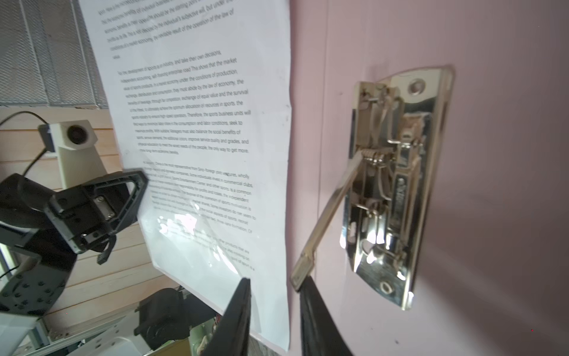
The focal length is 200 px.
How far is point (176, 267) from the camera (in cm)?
24.2
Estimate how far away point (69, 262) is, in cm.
27.4
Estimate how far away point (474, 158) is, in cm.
6.6
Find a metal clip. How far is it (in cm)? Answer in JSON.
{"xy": [400, 105], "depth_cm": 8.1}
